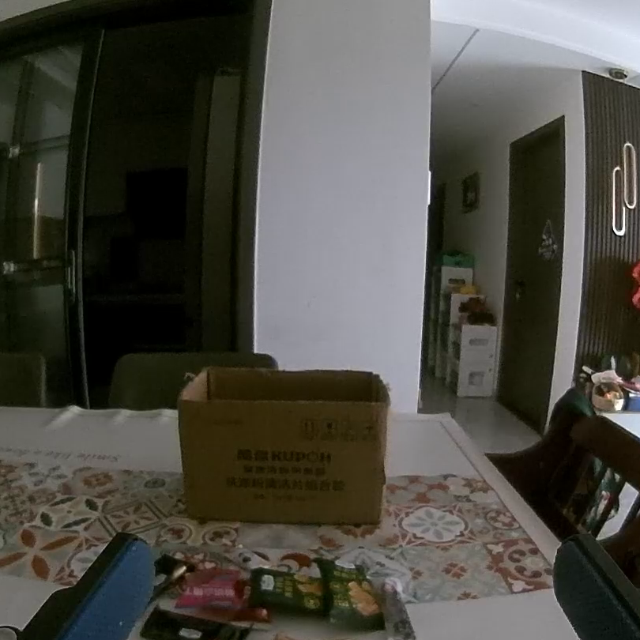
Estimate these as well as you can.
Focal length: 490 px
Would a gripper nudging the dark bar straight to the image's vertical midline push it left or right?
Right

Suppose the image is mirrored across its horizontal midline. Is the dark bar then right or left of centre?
Left

